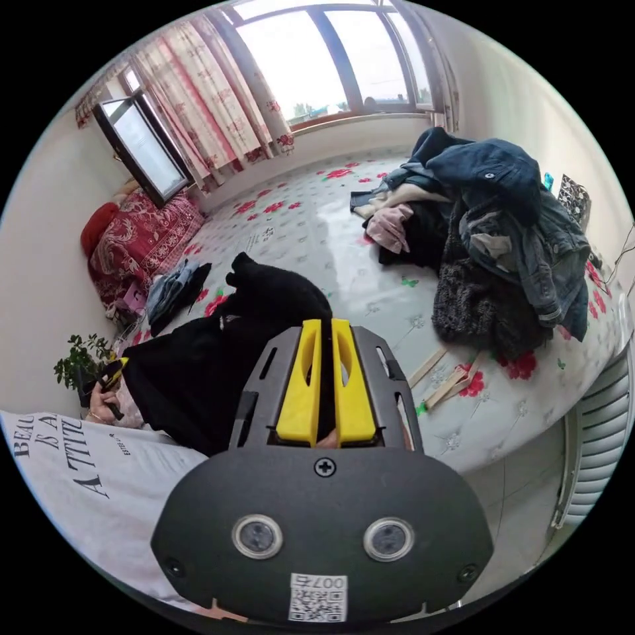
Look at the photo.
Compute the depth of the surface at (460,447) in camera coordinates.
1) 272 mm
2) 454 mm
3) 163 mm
1
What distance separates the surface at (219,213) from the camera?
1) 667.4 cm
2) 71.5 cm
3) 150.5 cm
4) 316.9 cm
3
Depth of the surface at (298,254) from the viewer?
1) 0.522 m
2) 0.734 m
2
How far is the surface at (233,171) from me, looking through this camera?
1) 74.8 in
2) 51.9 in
2
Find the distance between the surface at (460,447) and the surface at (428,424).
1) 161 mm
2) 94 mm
2
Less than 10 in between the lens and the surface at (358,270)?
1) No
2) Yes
1
